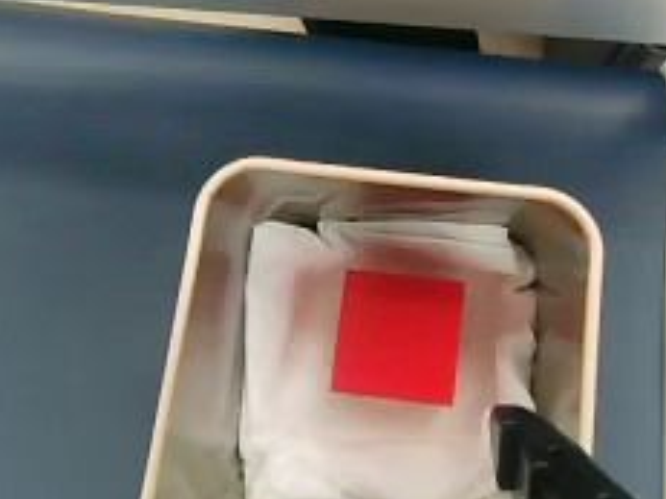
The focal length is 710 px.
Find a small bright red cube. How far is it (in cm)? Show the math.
Pixel: (402, 321)
Edges: (337, 329), (460, 344)
Span in pixels = sqrt((460 - 337)^2 + (344 - 329)^2) = 124 px
Actual span: about 2.9 cm
Depth = focal length * actual span / span in pixels = 710 * 2.9 / 124 = 16.6 cm
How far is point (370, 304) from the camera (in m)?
0.17
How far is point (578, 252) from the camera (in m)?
0.14
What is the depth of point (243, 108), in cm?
22.0
